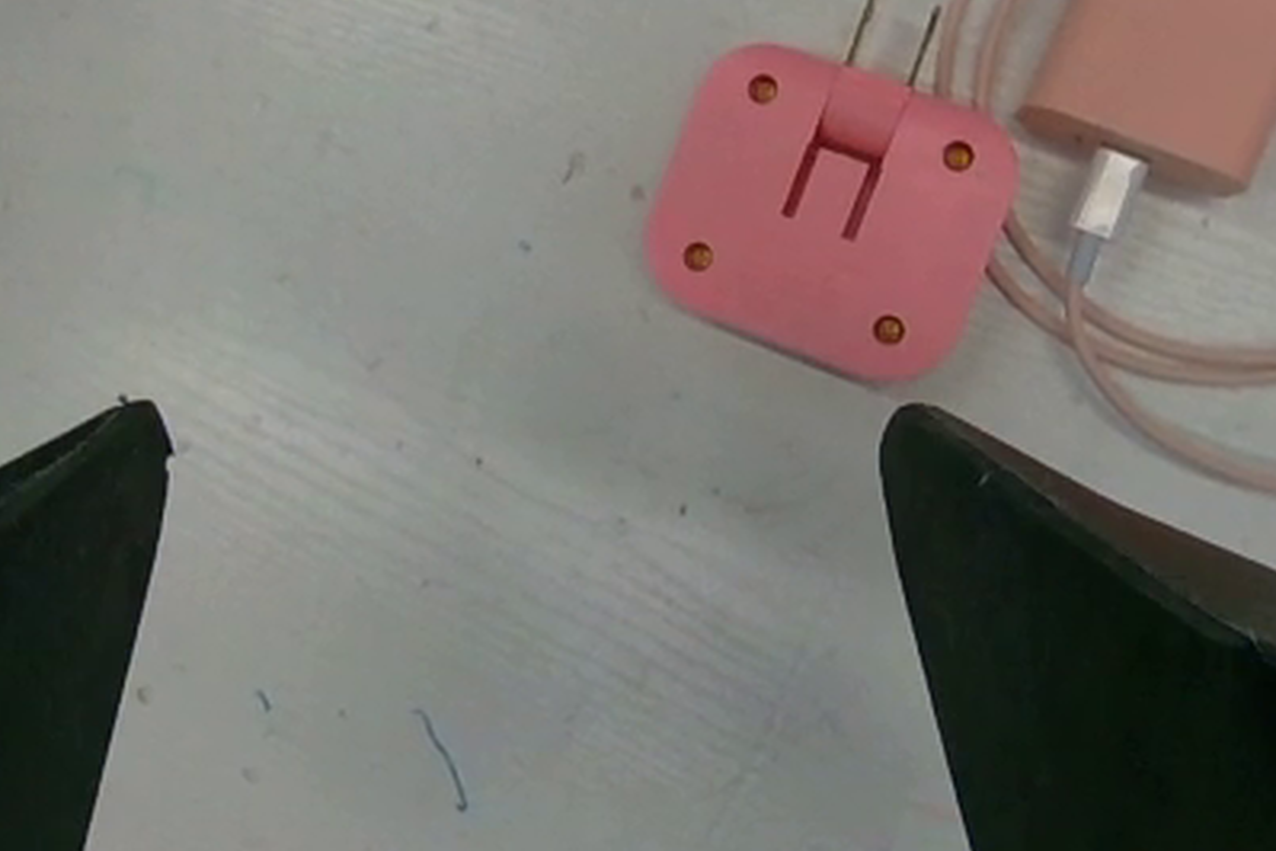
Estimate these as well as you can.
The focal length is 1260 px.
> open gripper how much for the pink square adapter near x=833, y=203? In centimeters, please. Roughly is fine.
Around 6 centimeters across.
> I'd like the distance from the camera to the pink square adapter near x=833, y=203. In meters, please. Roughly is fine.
It's roughly 0.25 meters from the lens.
